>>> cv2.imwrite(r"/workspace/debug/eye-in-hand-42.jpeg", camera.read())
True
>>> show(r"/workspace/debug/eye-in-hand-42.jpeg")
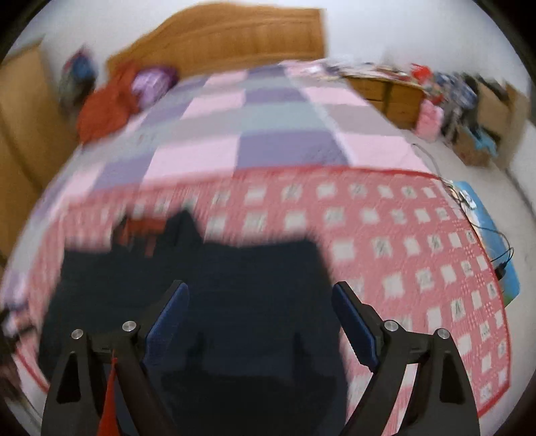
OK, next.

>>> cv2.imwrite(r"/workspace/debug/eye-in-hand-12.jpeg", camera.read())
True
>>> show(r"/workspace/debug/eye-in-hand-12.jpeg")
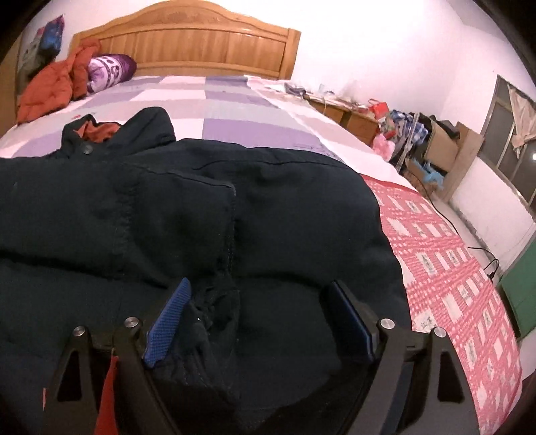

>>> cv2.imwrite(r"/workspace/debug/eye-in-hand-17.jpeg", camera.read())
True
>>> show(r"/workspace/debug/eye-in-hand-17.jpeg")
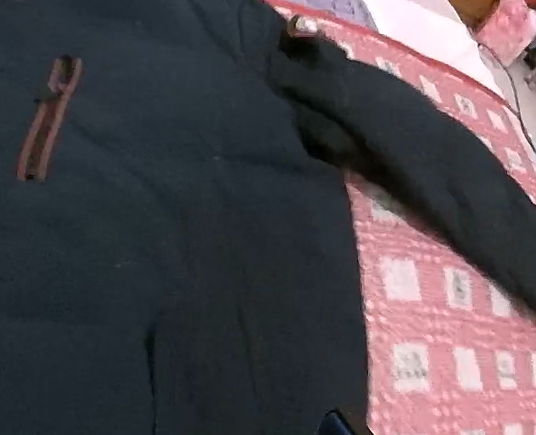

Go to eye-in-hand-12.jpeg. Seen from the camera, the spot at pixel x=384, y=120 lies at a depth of 175.9 cm.
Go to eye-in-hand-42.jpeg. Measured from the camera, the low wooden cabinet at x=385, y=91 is 126.9 cm away.
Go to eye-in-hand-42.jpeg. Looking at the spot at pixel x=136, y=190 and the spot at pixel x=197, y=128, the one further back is the spot at pixel x=197, y=128.
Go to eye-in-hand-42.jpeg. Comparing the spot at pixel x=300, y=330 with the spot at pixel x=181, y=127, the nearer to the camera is the spot at pixel x=300, y=330.
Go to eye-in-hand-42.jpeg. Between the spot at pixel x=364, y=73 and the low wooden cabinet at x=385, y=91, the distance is 25.6 cm.
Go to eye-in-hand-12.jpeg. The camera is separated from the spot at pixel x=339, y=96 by 162.9 cm.
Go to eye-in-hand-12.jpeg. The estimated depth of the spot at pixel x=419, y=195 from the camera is 47.9 cm.
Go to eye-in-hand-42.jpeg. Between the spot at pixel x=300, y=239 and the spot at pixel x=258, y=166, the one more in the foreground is the spot at pixel x=300, y=239.
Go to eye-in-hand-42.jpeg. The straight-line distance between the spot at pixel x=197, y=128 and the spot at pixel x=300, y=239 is 65.7 cm.
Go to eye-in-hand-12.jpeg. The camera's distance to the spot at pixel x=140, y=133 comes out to 23.3 cm.
